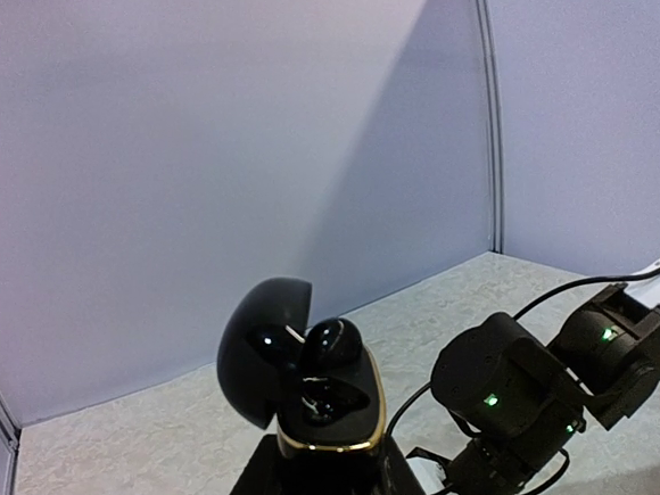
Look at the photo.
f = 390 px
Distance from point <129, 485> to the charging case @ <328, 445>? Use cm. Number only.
44.9
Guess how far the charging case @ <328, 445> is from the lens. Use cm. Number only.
6.3
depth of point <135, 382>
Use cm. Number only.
55.6
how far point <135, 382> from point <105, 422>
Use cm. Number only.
9.8
